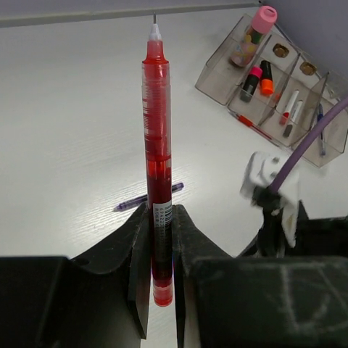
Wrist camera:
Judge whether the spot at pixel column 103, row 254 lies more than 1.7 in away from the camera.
Yes.

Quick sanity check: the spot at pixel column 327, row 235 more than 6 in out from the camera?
Yes.

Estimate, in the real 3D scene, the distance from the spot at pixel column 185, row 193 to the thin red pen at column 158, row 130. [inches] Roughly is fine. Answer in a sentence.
It's about 14 in.

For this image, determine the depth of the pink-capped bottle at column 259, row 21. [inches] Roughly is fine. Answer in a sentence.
It's about 22 in away.

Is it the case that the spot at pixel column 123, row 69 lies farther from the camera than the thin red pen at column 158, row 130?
Yes.

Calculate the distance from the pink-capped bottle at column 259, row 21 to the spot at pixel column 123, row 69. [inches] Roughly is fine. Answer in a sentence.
I'd say 11 in.

